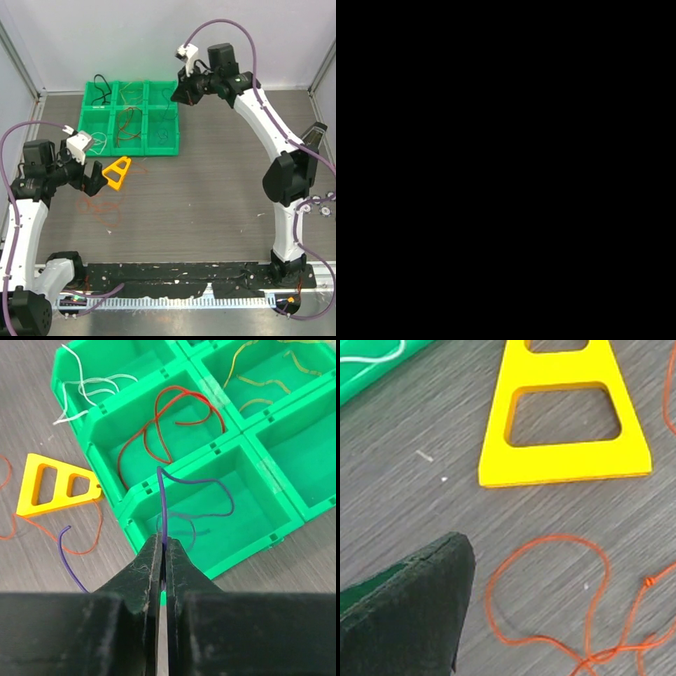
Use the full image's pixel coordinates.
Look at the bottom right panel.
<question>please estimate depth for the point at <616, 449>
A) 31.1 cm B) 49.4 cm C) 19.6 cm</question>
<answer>A) 31.1 cm</answer>
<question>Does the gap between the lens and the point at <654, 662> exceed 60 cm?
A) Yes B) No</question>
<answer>B) No</answer>
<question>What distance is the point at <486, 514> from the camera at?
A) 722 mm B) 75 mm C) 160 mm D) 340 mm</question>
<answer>D) 340 mm</answer>
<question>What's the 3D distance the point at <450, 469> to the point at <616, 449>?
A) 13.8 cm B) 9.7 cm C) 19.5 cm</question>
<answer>B) 9.7 cm</answer>
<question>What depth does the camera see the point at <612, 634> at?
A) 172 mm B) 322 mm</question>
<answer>B) 322 mm</answer>
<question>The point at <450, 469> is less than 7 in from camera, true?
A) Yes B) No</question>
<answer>B) No</answer>
